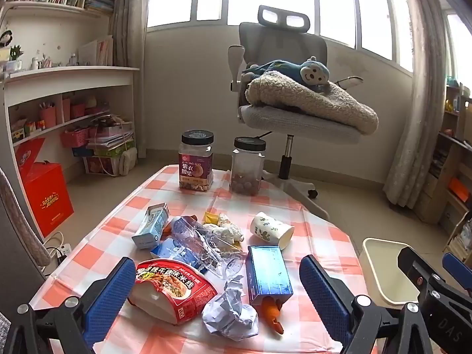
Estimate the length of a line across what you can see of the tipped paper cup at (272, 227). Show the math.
Actual span ≈ 5.0 cm
Opposite edges: (265, 241), (276, 220)
Span in pixels = √((276 − 265)² + (241 − 220)²) = 24 px
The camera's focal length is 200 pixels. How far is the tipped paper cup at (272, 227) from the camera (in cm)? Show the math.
Depth = focal length × actual span ÷ span in pixels = 200 × 5.0 ÷ 24 = 41.7 cm
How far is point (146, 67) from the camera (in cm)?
121.3
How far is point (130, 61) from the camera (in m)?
1.110
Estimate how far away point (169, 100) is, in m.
1.331
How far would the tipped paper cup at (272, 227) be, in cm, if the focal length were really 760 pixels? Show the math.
Depth = focal length × actual span ÷ span in pixels = 760 × 5.0 ÷ 24 = 158.3 cm
